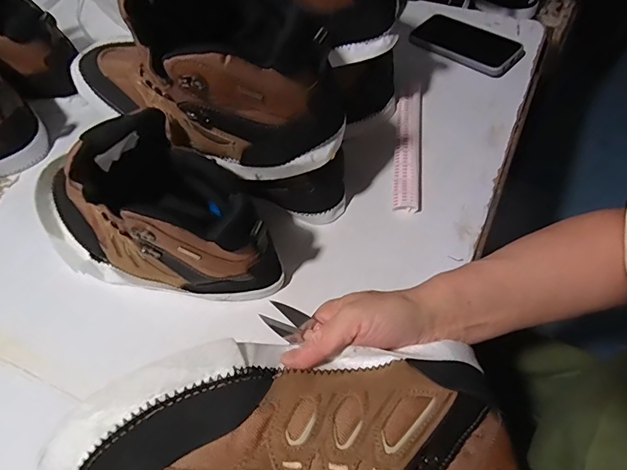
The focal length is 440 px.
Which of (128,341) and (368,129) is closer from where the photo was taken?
(128,341)

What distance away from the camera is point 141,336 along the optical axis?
448mm

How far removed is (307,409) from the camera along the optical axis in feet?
0.872

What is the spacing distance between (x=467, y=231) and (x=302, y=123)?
0.223m

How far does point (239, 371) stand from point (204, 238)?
5.62 inches

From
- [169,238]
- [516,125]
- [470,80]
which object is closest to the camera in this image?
[169,238]

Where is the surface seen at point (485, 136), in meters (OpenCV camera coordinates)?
(0.226, -0.129, 0.557)

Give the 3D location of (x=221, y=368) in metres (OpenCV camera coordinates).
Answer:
(-0.054, 0.081, 0.268)

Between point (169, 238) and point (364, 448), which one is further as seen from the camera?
point (169, 238)

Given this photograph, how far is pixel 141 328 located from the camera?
0.452 m

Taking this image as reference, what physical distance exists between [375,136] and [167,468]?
430 millimetres

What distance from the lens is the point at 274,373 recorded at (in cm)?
28.2

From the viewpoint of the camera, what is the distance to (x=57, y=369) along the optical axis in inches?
17.28

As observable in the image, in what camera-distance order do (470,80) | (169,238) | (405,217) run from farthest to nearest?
1. (470,80)
2. (405,217)
3. (169,238)

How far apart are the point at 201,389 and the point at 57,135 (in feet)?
1.719

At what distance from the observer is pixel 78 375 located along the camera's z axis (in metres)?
0.432

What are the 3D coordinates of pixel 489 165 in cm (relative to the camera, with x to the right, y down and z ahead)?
(21.8, -8.5, 52.5)

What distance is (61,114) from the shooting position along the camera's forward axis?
2.154 feet

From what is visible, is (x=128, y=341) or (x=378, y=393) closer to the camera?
(x=378, y=393)

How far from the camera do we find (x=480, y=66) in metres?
0.605

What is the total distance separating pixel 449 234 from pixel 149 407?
34.4 centimetres

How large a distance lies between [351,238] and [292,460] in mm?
268

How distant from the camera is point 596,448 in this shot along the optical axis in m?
0.240
